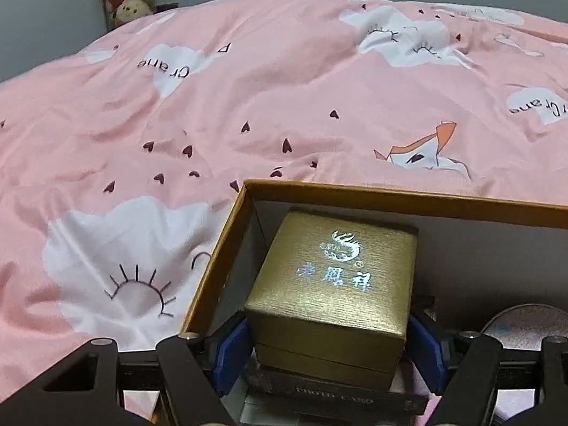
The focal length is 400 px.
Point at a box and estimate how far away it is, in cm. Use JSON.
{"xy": [328, 304], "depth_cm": 13.2}
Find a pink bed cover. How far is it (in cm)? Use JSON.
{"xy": [66, 212], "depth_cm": 24.8}
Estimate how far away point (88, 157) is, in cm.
33.6
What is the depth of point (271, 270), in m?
0.142
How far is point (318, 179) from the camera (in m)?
0.319
